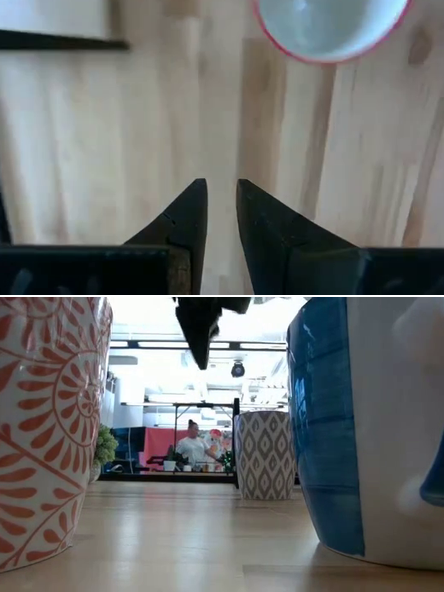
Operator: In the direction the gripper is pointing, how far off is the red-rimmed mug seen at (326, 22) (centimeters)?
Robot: around 8 centimetres
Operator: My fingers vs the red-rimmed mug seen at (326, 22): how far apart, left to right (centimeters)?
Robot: right 6 centimetres
